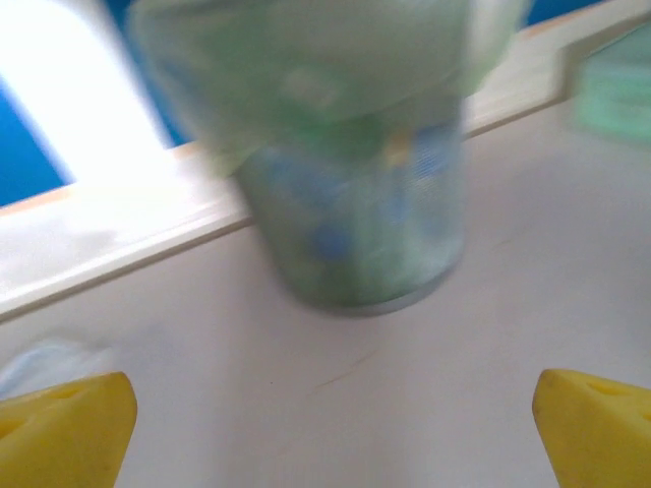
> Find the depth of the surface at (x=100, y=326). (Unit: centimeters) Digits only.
46.4
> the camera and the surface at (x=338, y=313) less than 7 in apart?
no
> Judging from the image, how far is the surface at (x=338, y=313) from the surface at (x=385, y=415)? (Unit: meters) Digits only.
0.117
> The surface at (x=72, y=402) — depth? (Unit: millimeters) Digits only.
75
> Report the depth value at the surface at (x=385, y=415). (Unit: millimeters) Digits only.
305
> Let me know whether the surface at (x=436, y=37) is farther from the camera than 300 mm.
no
